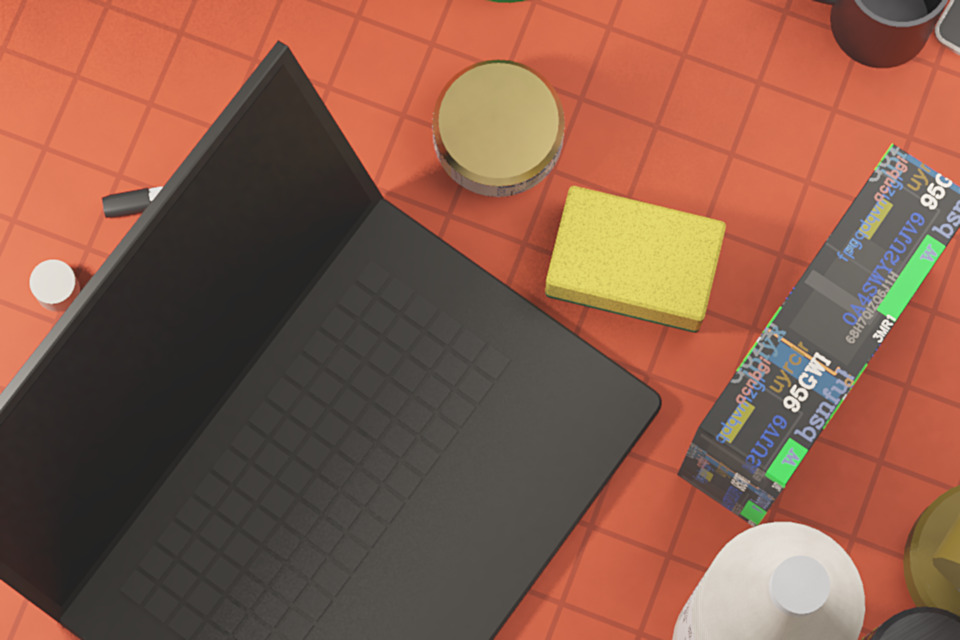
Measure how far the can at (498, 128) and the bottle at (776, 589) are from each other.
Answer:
0.45 m.
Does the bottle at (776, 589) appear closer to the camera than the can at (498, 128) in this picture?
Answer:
Yes.
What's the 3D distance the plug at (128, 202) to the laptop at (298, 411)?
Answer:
0.18 m.
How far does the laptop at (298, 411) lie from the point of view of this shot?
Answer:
1.72 m.
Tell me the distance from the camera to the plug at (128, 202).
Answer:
1.75 m.
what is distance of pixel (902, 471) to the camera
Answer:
1.72 m.
